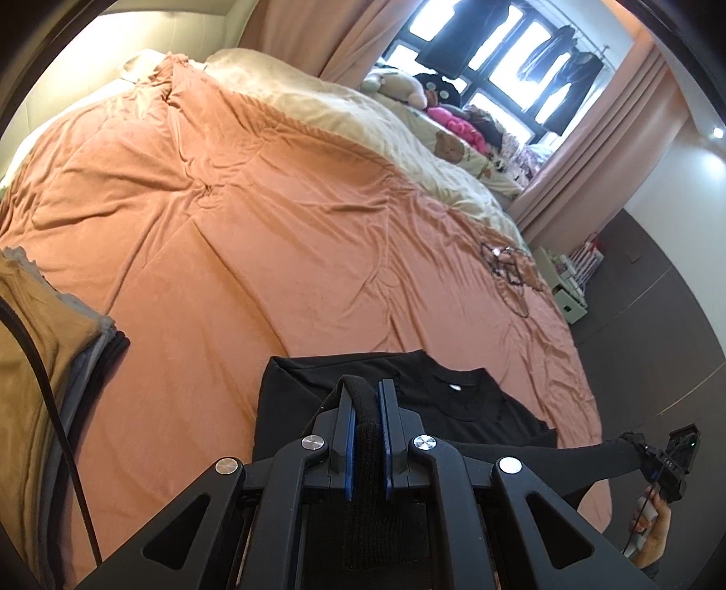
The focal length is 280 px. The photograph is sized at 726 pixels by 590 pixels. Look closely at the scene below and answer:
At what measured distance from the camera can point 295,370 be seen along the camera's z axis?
319 millimetres

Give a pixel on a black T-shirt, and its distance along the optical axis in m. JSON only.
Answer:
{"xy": [458, 404], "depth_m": 0.410}

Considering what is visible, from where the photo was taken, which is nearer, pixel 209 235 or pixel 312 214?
pixel 209 235

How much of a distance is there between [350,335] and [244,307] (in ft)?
0.526

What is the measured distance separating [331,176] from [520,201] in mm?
1292

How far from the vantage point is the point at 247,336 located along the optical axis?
1.074ft

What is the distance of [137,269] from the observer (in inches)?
11.28

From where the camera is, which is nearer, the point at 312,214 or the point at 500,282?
the point at 312,214

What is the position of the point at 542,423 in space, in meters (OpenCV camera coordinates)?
(0.386, 0.239, 0.477)

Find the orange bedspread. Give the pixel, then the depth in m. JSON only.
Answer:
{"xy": [272, 236], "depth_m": 0.460}

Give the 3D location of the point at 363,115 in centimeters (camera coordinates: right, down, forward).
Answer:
(-0.4, -68.7, 78.3)

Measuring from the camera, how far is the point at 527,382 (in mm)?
560

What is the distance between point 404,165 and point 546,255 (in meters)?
1.226

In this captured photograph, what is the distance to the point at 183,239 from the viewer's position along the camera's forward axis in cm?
35.8

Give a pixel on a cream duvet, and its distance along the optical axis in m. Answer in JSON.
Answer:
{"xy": [345, 109], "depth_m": 0.736}

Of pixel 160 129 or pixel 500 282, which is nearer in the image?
pixel 160 129

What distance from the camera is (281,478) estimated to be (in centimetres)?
6.0

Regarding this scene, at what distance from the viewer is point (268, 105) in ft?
1.982

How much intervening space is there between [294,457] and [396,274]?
51.2 cm

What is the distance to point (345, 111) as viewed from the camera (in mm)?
724
